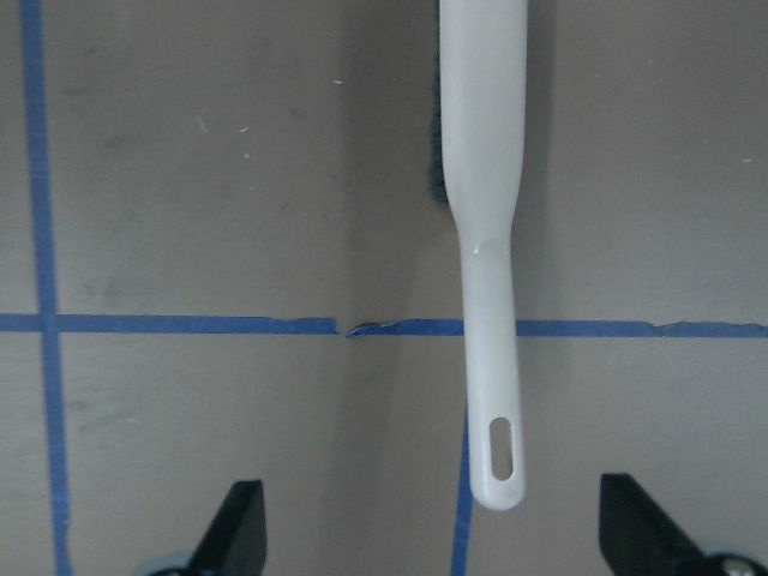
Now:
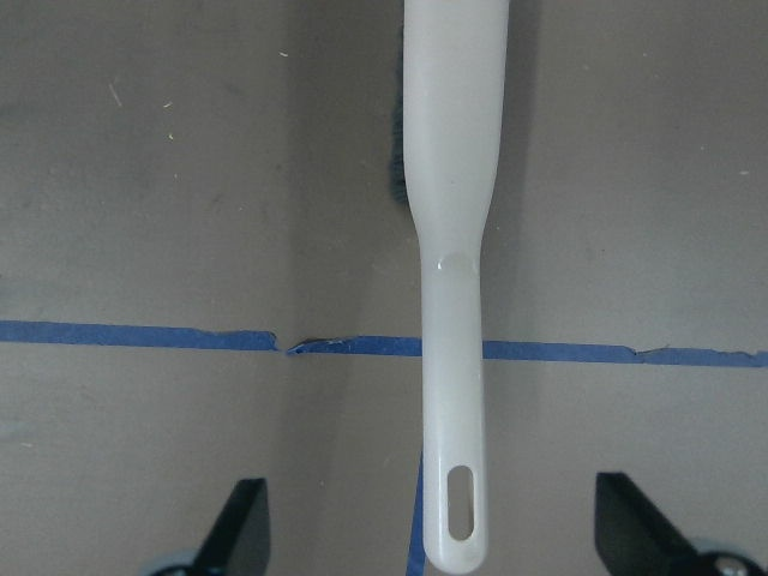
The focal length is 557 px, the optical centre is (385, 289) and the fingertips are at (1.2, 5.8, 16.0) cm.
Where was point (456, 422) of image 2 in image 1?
[496, 382]
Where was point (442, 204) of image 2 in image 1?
[477, 199]
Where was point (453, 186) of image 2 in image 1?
[485, 183]
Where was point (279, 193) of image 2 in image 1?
[336, 199]
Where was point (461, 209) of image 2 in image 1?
[493, 202]
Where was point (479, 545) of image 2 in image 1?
[518, 484]
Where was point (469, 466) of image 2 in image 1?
[508, 418]
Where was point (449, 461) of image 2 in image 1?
[490, 414]
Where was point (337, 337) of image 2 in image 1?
[389, 321]
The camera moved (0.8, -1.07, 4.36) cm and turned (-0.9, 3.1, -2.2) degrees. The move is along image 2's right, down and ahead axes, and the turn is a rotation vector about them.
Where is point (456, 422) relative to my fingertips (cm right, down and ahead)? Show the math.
Match in image 1: (496, 382)
Lens distortion: small
Without the rotation = (496, 382) rotated by (0.9, -3.1, 2.2) degrees = (461, 376)
Shift in y = 376 - 422 = -46 px
Pixels from centre = 376 - 289 = 87 px
Depth = (focal length * move down - pixels from centre * move ahead) / shift = (557 * (-1.07) - 87 * 4.36) / (-46) = (-595.99 - 379.32) / (-46) = -975.31 / (-46) = 21.2 cm
Right of the camera = (x - centre x) * depth / focal length = (456 - 385) * 21.2 / 557 = 2.7 cm
Down from the camera = (y - centre y) * depth / focal length = (422 - 289) * 21.2 / 557 = 5.1 cm
From the fingertips = (right, down, depth) - fingertips = (2.7, 5.1, 21.2) - (1.2, 5.8, 16.0) = (1.5, -0.7, 5.2) cm
Between the fingers? no
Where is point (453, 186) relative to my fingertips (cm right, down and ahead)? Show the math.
Match in image 1: (485, 183)
Lens distortion: small
Without the rotation = (485, 183) rotated by (0.9, -3.1, 2.2) degrees = (459, 178)
Shift in y = 178 - 186 = -8 px, too small to triangulate
Depth by eye ~ 21.0 cm
Right of the camera = (x - centre x) * depth / focal length = (453 - 385) * 21.0 / 557 = 2.6 cm
Down from the camera = (y - centre y) * depth / focal length = (186 - 289) * 21.0 / 557 = -3.9 cm
From the fingertips = (right, down, depth) - fingertips = (2.6, -3.9, 21.0) - (1.2, 5.8, 16.0) = (1.4, -9.7, 5.0) cm
Between the fingers? no
